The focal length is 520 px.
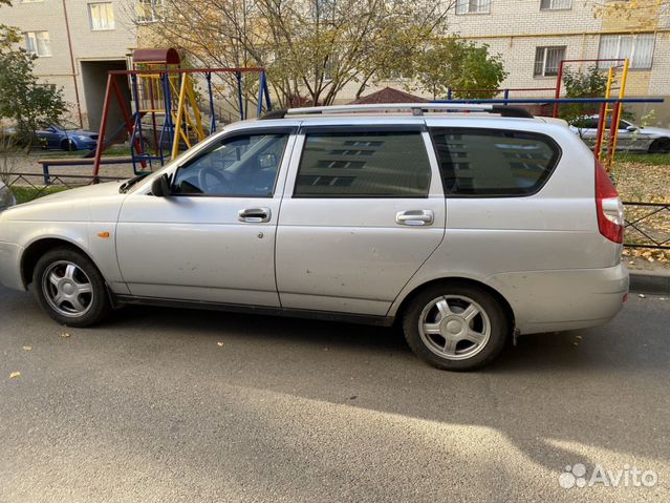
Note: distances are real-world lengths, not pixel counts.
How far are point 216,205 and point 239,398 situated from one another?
4.48 feet

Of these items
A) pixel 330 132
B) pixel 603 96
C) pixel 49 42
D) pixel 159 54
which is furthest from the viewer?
pixel 49 42

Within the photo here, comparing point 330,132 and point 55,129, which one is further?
point 55,129

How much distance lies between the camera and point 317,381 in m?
3.53

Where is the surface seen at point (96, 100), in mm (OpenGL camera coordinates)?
(-14085, 8934, -31017)

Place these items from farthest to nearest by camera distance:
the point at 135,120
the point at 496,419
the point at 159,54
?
the point at 135,120
the point at 159,54
the point at 496,419

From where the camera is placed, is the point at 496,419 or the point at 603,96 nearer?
the point at 496,419

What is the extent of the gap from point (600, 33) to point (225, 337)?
24583 millimetres

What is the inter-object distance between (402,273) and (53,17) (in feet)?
110

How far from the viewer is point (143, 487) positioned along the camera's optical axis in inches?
99.8

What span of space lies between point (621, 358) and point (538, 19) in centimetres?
2340

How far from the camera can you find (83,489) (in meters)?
2.52

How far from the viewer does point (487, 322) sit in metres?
3.49

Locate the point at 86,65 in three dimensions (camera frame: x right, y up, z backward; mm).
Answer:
(-14254, 10644, -30064)

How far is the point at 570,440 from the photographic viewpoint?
2.87m

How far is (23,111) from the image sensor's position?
19.8 meters

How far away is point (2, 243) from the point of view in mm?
4306

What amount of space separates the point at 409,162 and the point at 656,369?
2243 millimetres

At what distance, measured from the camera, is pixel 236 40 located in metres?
11.1

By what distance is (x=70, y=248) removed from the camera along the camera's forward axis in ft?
13.8

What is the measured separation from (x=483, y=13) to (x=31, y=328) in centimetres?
2413

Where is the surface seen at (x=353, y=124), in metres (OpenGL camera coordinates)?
(0.13, 0.89, -3.68)
